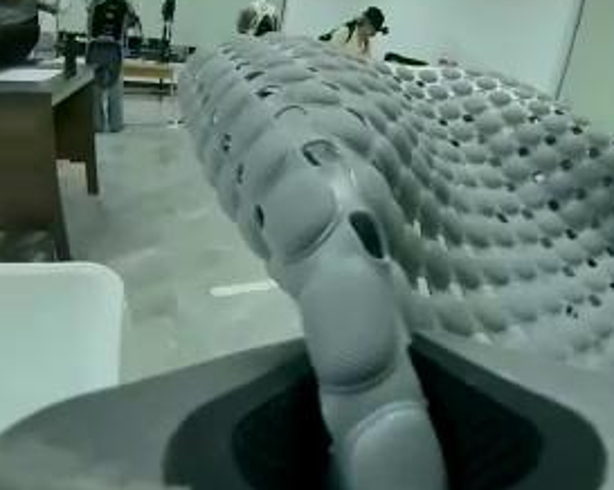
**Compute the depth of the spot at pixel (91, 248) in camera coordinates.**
59.9 in

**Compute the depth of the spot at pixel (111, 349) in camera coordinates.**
19.6 in

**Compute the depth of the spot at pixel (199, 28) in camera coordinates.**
151.0 in

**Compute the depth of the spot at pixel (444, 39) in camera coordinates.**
111.7 in

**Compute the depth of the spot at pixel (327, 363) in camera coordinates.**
3.1 in

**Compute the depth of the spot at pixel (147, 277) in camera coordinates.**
56.8 in

